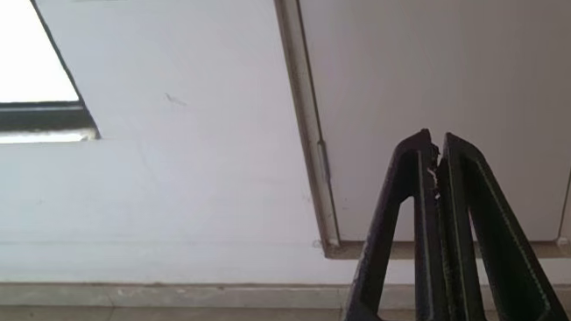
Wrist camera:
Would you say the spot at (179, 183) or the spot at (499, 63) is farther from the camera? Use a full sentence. Seen from the camera, of the spot at (179, 183) and the spot at (499, 63) the further one is the spot at (179, 183).
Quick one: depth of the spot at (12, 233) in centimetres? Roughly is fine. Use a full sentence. The z-distance from the camera to the spot at (12, 233) is 142cm.
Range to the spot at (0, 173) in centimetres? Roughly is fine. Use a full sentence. The spot at (0, 173) appears at a camera distance of 130cm.
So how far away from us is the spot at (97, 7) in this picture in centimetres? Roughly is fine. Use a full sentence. The spot at (97, 7) sits 100cm from the camera.
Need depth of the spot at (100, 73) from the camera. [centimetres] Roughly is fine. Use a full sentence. In camera coordinates, the spot at (100, 73) has a depth of 108cm.
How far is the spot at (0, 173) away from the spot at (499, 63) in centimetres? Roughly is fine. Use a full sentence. Between the spot at (0, 173) and the spot at (499, 63), the distance is 103cm.
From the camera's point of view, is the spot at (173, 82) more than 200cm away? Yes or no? no
